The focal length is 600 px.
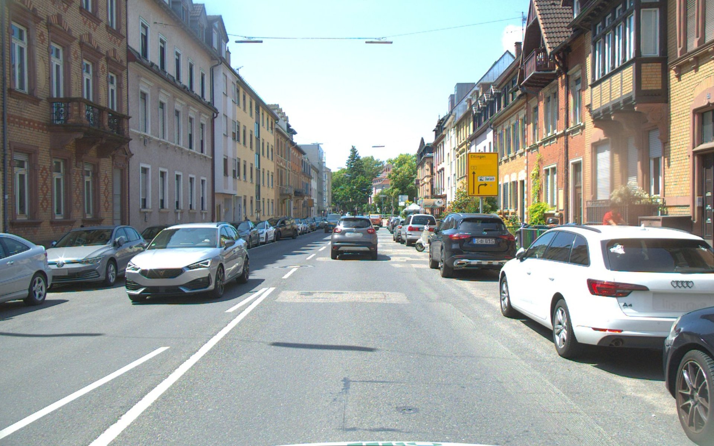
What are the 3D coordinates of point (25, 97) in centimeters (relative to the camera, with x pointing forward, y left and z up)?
(1857, 1044, 360)

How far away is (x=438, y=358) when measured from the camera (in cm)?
685

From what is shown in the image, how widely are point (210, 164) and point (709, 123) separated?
1187 inches

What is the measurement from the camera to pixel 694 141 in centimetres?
1535

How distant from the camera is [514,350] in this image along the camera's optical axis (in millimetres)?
7122

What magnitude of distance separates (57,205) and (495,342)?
17731mm

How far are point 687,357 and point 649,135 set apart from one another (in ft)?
51.0

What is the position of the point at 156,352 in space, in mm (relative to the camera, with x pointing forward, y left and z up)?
(7245, 2490, -1530)

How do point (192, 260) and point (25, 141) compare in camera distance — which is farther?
point (25, 141)

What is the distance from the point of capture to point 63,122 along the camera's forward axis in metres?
20.8

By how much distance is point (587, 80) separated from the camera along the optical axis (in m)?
23.3

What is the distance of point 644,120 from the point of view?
719 inches

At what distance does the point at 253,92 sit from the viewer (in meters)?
50.7

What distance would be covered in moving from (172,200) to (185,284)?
21.1 metres

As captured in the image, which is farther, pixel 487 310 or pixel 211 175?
pixel 211 175

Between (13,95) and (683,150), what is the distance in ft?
61.9

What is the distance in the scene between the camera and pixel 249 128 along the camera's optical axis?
51768 millimetres

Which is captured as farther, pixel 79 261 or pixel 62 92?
pixel 62 92

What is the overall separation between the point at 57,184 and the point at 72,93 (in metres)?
3.15

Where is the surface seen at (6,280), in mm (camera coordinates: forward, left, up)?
(10562, 6260, -1023)

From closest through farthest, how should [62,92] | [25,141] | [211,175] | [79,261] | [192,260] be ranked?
[192,260] → [79,261] → [25,141] → [62,92] → [211,175]

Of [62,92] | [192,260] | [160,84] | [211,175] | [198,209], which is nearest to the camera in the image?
[192,260]

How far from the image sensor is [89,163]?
22.3 m
